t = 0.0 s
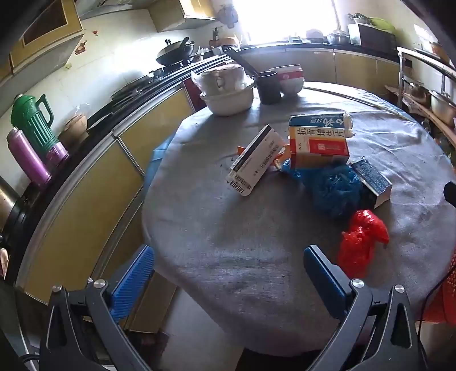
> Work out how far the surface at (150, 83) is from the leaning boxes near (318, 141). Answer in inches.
28.2
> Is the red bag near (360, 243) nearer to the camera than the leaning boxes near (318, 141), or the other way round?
red bag
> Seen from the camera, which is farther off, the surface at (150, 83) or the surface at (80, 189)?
surface at (150, 83)
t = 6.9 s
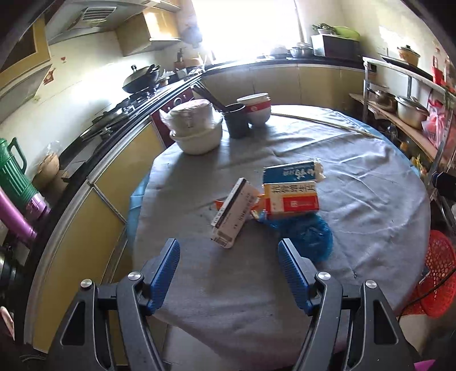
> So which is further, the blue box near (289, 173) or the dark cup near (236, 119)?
dark cup
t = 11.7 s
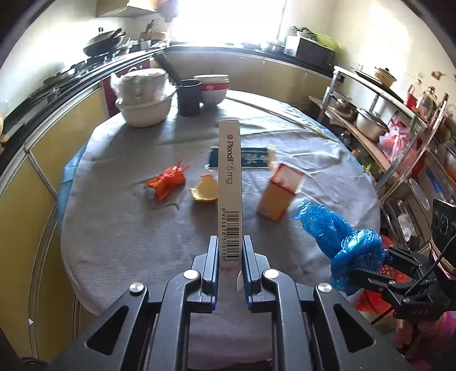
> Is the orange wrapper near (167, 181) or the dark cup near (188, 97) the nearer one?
orange wrapper
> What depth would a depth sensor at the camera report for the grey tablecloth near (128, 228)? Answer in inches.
9.7
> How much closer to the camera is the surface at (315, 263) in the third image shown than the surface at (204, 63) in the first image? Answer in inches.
21.0
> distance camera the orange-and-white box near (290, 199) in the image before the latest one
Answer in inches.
9.5
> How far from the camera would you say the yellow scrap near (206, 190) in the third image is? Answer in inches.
11.7
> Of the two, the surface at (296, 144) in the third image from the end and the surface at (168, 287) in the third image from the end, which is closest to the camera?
surface at (296, 144) in the third image from the end
